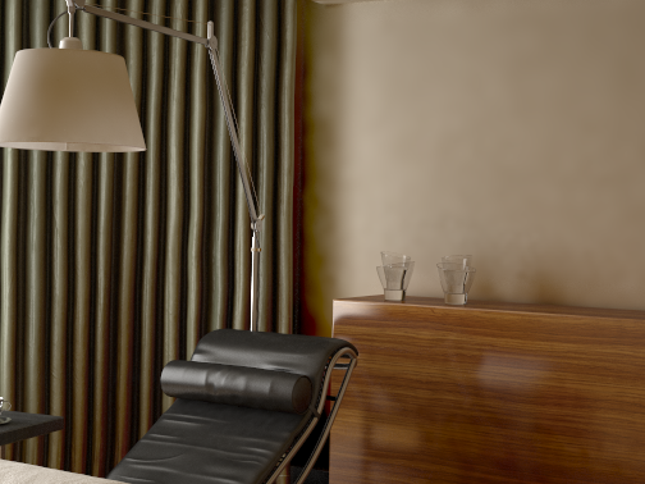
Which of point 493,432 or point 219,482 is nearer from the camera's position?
point 219,482

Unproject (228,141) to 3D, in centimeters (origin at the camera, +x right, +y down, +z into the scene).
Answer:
(-40, -43, 481)

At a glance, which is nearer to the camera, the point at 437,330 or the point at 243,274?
the point at 437,330

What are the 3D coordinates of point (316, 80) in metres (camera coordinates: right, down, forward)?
(-0.03, -0.73, 5.05)

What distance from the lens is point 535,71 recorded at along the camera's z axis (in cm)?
450

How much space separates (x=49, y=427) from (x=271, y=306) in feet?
4.27

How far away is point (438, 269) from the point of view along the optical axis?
14.3 feet

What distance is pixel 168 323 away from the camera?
4826 millimetres

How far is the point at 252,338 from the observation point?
4.06 meters

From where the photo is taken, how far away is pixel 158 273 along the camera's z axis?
4.86 m

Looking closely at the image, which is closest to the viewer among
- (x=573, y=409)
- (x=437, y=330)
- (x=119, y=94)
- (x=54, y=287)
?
(x=119, y=94)

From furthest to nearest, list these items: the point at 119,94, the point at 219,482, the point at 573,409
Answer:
1. the point at 573,409
2. the point at 219,482
3. the point at 119,94

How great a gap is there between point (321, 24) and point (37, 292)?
170 centimetres

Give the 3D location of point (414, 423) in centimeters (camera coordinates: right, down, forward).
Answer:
(35, 69, 431)

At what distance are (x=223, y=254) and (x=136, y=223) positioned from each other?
388 millimetres

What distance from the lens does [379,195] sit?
4.88m

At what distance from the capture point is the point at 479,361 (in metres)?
4.16

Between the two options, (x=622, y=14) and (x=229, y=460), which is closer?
(x=229, y=460)

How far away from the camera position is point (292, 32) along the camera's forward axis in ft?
15.9

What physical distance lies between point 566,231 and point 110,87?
2021mm

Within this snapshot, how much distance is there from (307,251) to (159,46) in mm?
1116

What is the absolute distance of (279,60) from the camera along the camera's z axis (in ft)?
16.1

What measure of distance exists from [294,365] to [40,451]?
4.52ft
